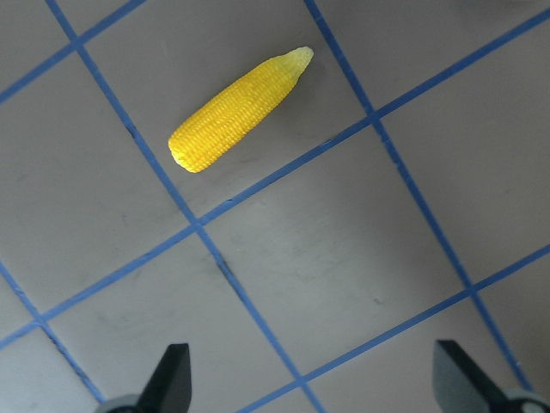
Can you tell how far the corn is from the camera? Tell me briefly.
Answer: About 16.0 in.
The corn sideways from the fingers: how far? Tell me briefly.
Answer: 2.7 in to the left, roughly.
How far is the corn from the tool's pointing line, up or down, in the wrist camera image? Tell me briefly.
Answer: 4.6 in up relative to the gripper axis.
